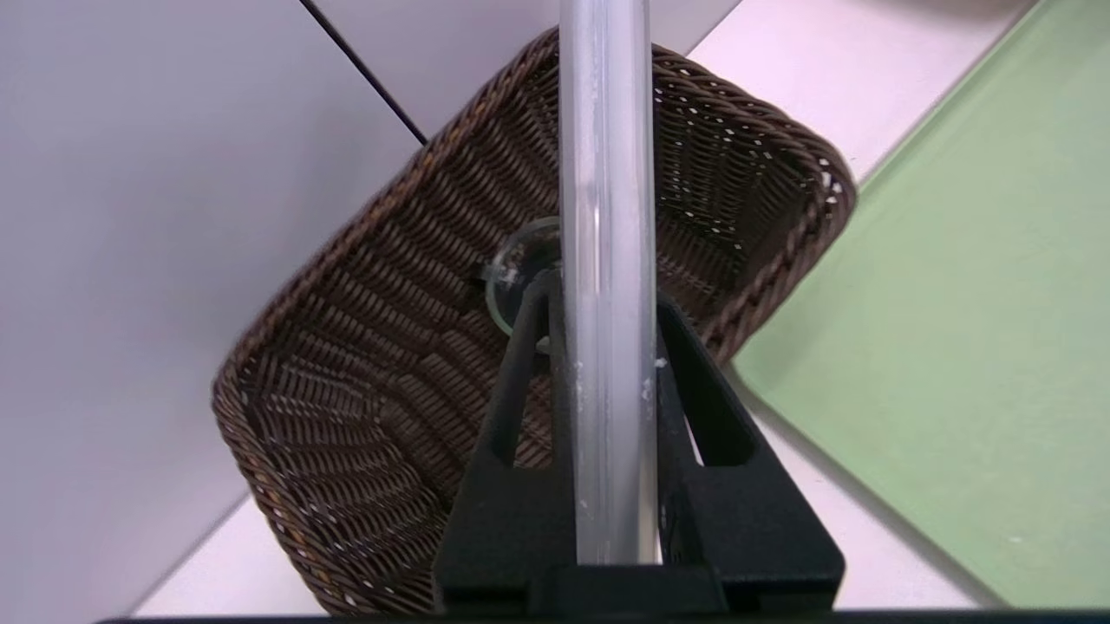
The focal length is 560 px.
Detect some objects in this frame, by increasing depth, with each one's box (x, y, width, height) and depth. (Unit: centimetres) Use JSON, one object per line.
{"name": "green tray", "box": [735, 0, 375, 607], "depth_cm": 28.3}
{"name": "brown wicker basket", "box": [213, 30, 642, 584], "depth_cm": 35.3}

